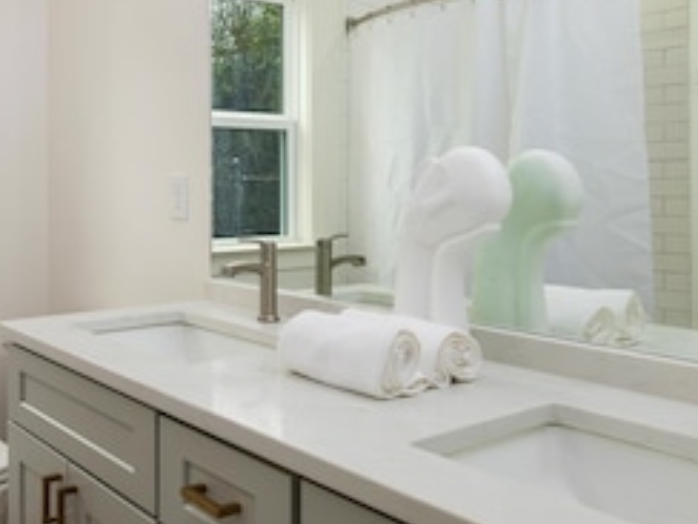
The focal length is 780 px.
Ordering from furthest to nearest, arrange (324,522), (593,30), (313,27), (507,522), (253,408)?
(313,27)
(593,30)
(253,408)
(324,522)
(507,522)

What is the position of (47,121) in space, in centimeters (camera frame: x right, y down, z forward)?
(-106, -49, 254)

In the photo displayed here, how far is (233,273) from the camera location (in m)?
1.76

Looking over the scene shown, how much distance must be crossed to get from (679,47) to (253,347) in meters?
0.90

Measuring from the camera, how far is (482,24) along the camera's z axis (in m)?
1.40

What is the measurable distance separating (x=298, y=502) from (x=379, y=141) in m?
0.87

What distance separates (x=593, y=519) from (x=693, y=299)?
56 cm

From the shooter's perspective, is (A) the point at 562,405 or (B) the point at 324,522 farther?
(A) the point at 562,405

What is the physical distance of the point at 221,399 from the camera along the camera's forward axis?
3.57 feet

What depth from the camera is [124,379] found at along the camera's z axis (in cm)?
117

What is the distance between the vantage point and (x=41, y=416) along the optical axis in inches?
56.2

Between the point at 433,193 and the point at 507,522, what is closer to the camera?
the point at 507,522

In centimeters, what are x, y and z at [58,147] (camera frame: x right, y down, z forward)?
(-100, -39, 250)

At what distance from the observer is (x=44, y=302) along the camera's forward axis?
2607 millimetres

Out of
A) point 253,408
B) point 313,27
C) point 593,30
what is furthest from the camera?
point 313,27

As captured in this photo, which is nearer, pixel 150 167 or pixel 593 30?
pixel 593 30

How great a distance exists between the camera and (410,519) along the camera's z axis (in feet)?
2.57

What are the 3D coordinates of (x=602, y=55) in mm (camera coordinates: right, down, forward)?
(373, -322, 1271)

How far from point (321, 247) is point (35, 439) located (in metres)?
0.70

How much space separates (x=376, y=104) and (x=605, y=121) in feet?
1.53

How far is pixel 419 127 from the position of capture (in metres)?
1.53

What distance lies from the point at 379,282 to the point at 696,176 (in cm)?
63

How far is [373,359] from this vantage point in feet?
3.72
